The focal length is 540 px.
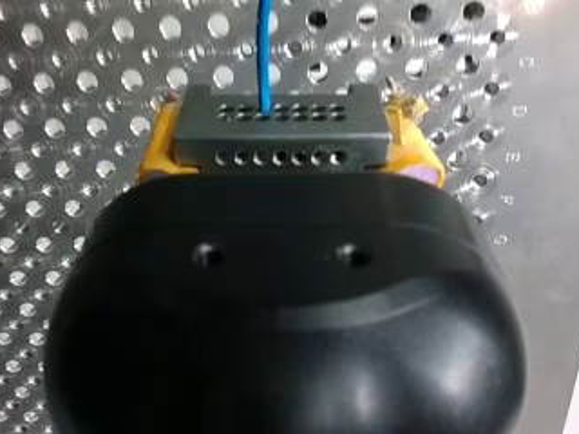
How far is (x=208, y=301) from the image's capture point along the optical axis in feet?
0.231

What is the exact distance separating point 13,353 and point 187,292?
0.937 ft

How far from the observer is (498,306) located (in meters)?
0.079

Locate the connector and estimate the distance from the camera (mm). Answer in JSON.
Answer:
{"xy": [283, 149], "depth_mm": 119}

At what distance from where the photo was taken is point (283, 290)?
71mm

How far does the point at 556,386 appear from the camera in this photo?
29.7 cm

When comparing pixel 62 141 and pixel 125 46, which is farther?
pixel 62 141

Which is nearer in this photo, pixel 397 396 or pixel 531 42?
pixel 397 396

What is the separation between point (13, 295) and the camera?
289 millimetres

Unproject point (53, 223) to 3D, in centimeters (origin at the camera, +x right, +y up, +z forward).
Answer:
(-11.9, -0.3, 26.8)

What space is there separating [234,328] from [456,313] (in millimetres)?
30

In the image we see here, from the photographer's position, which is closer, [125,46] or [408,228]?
[408,228]

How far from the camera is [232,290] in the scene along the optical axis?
71 mm

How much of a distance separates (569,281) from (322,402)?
24.0 centimetres

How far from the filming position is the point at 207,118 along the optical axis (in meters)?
0.122

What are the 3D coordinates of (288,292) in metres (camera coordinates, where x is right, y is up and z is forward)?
(0.000, -0.010, 0.071)

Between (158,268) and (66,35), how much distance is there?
190mm

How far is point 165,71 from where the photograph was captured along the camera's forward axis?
232 millimetres
